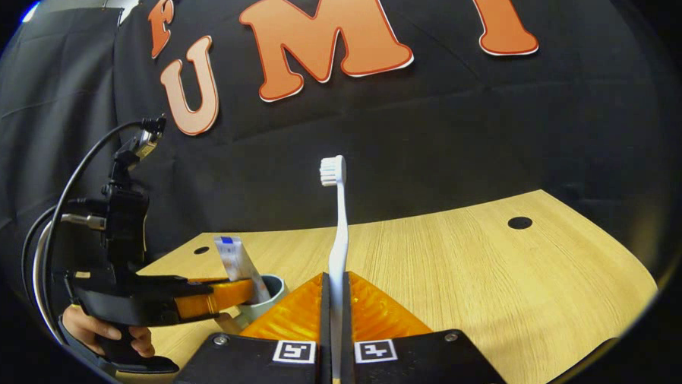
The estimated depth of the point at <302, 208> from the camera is 63.9 centimeters.
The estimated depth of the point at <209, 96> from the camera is 56.3 centimeters.
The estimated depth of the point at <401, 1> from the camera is 33.1 centimeters.
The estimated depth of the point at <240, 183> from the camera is 66.4 centimeters.
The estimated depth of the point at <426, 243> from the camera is 43.6 centimeters.
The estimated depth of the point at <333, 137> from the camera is 52.3 centimeters.
